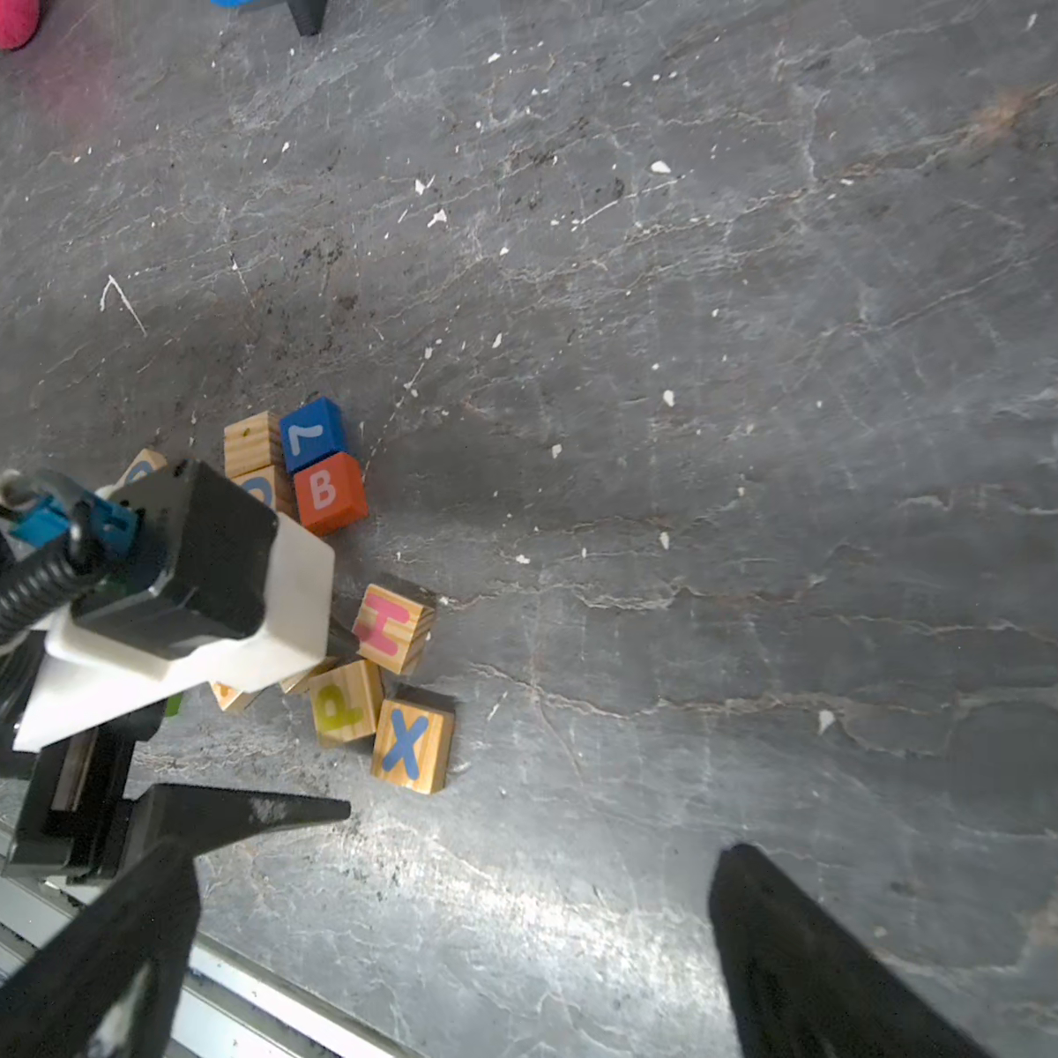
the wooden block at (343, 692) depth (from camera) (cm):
26
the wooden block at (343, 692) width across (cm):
3
